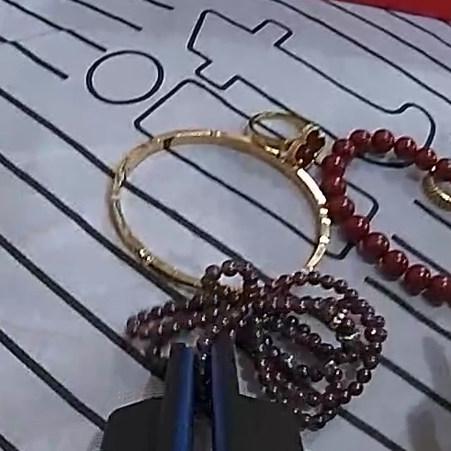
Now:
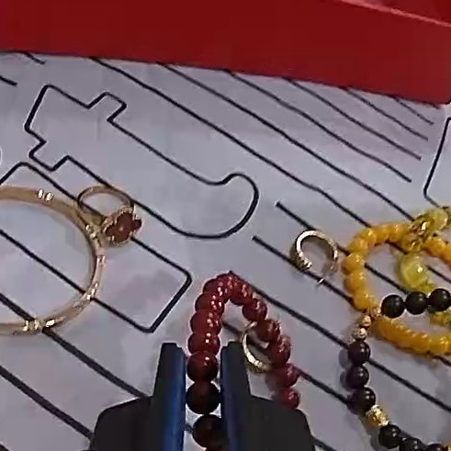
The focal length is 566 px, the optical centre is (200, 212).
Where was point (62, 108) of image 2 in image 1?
[225, 32]
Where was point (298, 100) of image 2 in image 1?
out of view
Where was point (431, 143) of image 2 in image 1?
out of view
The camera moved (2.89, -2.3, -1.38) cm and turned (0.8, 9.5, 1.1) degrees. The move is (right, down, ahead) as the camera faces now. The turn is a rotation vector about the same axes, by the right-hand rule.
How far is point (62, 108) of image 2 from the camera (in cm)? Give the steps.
Match in image 1: (225, 32)
Lens distortion: too large to triangulate
Estimated depth ≈ 21.6 cm
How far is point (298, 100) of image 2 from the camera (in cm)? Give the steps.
Match in image 1: out of view, so can't triangulate
Estimated depth ≈ 25.4 cm
